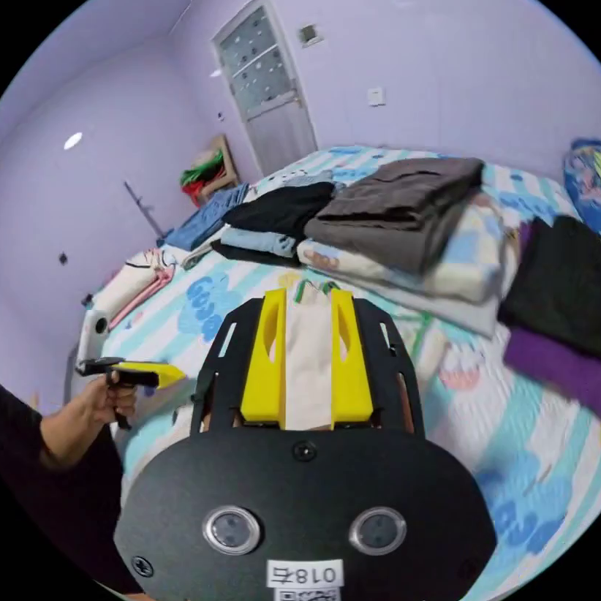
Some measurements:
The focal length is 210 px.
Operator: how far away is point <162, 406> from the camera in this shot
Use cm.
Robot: 34.0 cm
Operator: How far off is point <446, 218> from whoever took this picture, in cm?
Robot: 28.2 cm
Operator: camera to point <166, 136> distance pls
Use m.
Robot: 1.763 m
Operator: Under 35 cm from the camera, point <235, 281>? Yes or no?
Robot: no
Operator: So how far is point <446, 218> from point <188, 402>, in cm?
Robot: 57.5 cm
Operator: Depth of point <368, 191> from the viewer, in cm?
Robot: 37.7 cm
